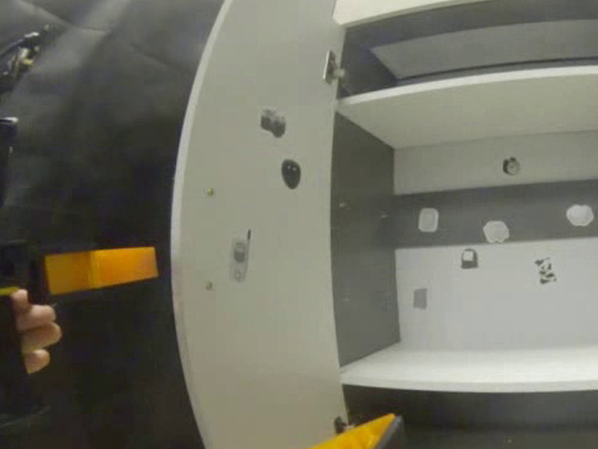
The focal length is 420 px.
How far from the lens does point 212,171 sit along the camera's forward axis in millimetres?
401

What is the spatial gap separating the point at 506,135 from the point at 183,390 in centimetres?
98.5

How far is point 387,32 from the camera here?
633 millimetres

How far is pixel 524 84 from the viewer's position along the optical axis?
468 millimetres

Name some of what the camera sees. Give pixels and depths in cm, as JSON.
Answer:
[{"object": "shoe cabinet", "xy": [504, 149], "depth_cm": 71.7}]

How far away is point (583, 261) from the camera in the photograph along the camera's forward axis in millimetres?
617

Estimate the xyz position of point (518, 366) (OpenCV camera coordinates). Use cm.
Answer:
(30.8, 24.2, 51.2)

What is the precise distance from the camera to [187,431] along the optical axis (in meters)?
0.897

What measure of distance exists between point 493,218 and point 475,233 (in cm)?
4.9

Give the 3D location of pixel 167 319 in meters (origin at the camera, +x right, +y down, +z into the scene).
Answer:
(-0.354, 0.246, 0.993)

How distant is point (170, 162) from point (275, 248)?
0.772 meters

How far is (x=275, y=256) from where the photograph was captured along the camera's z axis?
485 mm

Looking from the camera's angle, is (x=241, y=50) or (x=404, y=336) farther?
(x=404, y=336)

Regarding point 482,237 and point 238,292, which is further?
point 482,237

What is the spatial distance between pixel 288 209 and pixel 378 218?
29.9 cm

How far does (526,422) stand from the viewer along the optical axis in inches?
25.75

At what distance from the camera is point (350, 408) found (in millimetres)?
592
